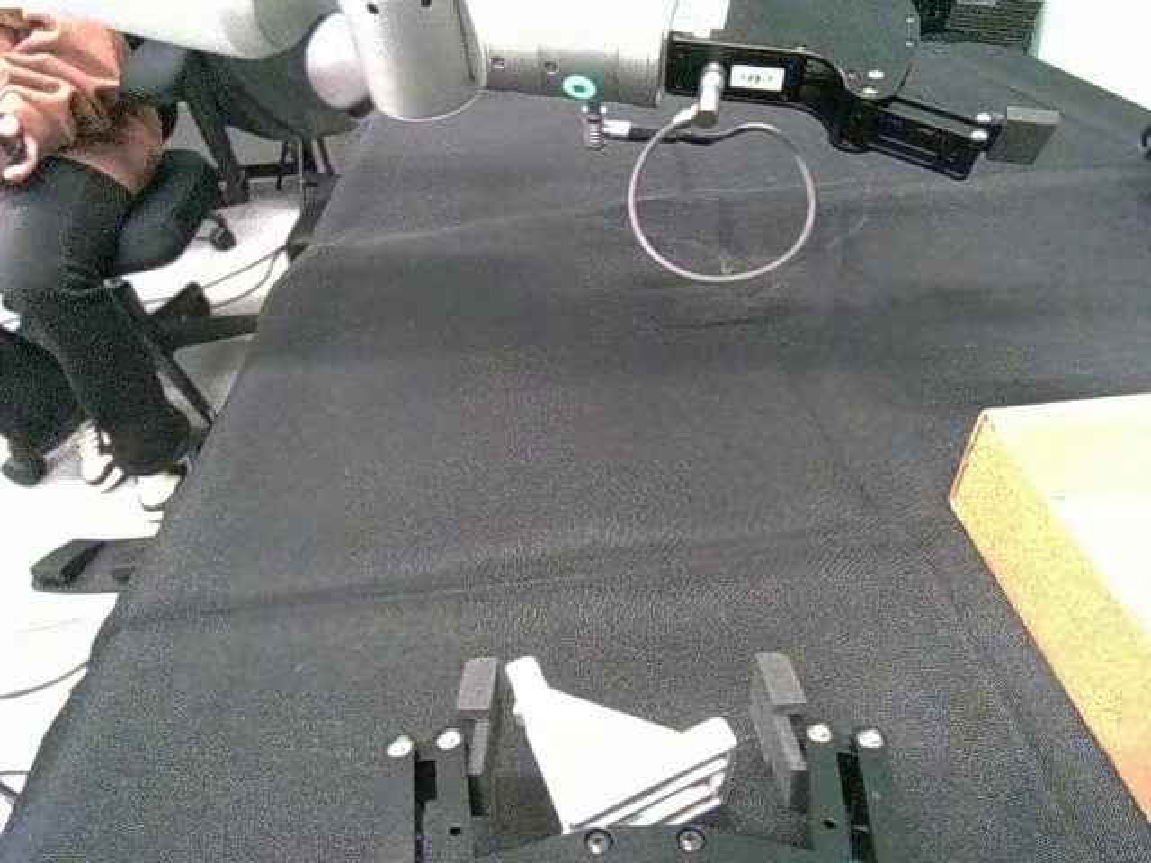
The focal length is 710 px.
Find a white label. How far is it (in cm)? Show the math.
Pixel: (759, 81)
Edge pixels: (729, 76), (782, 80)
Span in pixels = √((782 − 729)² + (80 − 76)²) = 53 px
True span ≈ 2.2 cm
Distance = focal length × true span ÷ span in pixels = 710 × 2.2 ÷ 53 = 29.5 cm
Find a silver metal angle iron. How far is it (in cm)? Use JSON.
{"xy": [621, 757], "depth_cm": 15.8}
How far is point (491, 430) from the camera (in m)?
0.29
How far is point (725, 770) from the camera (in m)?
0.15
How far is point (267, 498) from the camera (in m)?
0.27
